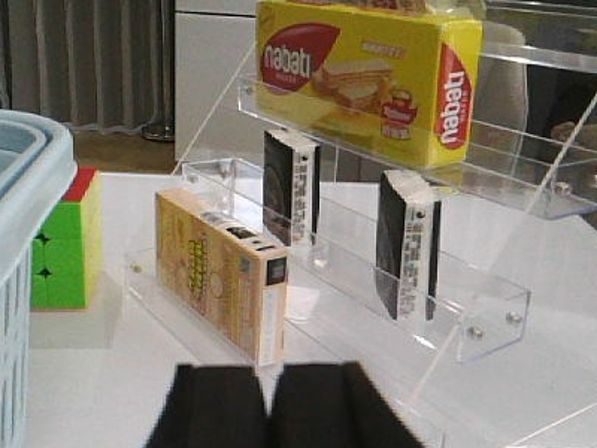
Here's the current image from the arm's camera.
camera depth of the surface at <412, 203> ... 0.401m
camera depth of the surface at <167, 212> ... 0.575m
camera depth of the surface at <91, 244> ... 0.588m
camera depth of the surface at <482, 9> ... 0.490m
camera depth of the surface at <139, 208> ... 0.788m
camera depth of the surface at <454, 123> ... 0.468m
